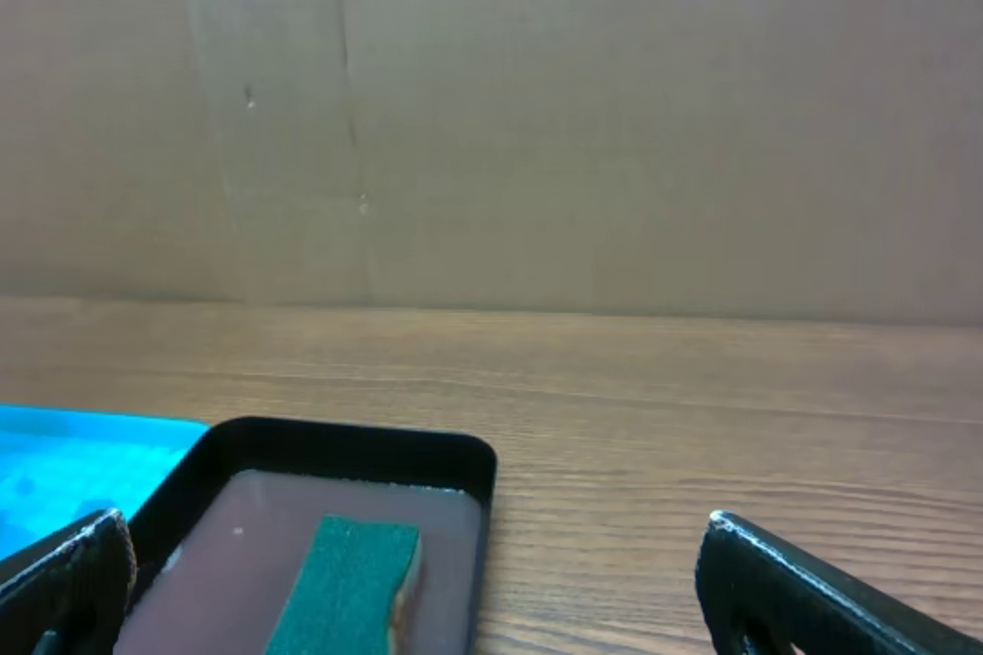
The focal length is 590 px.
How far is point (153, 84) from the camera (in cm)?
59.0
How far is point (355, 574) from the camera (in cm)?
28.0
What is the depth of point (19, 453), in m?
0.429
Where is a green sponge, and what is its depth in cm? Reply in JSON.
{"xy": [357, 574], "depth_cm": 28.0}
